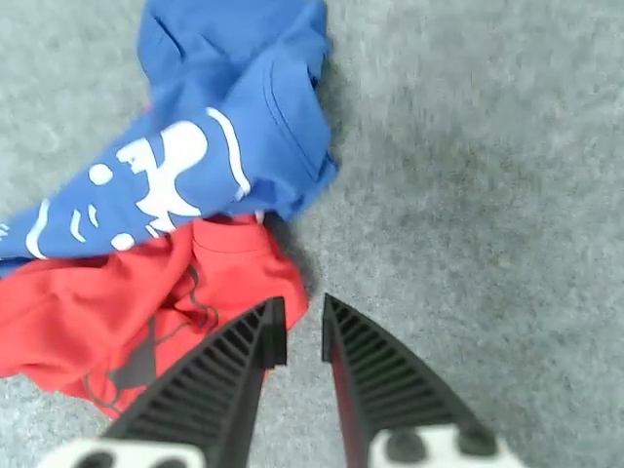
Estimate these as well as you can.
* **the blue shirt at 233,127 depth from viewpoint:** 9.2 in
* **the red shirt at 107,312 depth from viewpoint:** 9.2 in
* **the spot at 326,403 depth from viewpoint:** 10.5 in
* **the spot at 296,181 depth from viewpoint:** 8.9 in
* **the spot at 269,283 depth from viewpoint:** 9.4 in
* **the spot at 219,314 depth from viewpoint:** 10.5 in
